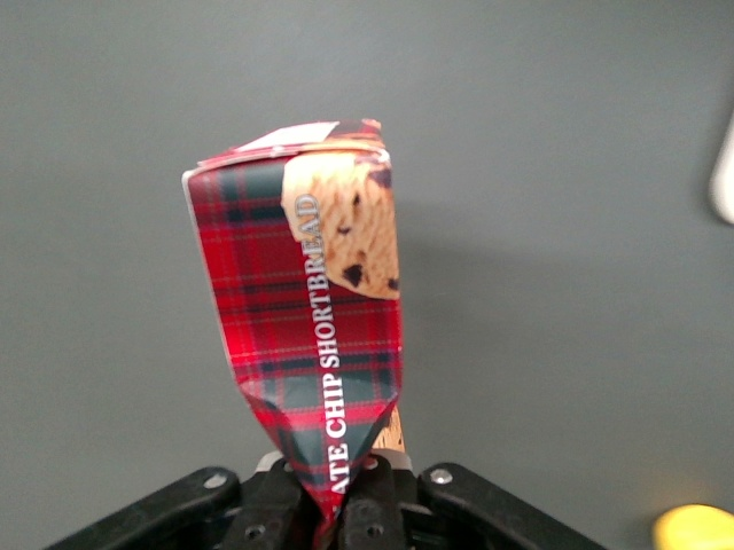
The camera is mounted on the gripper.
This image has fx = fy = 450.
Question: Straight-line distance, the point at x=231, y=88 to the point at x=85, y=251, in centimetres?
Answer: Somewhere around 17.7 cm.

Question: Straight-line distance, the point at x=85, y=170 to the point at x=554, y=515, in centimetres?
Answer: Somewhere around 50.6 cm.

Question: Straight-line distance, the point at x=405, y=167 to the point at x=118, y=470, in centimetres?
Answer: Somewhere around 38.1 cm.

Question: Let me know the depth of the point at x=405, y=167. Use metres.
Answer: 0.330 m from the camera.

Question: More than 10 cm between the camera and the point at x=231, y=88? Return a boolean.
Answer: True

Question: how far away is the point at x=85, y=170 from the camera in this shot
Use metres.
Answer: Somewhere near 0.336 m.

